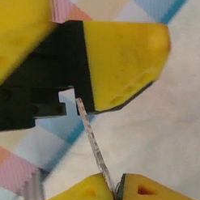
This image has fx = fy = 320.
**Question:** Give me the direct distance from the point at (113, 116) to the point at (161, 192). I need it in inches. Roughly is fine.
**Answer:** 21 in.

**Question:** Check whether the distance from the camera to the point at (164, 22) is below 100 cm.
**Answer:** Yes.

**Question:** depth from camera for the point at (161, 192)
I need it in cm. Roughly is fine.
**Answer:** 8 cm.

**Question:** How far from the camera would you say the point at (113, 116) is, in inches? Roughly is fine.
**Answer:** 24 in.

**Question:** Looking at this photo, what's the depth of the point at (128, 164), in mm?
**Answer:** 490 mm.

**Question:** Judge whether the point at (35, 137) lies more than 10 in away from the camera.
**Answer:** Yes.

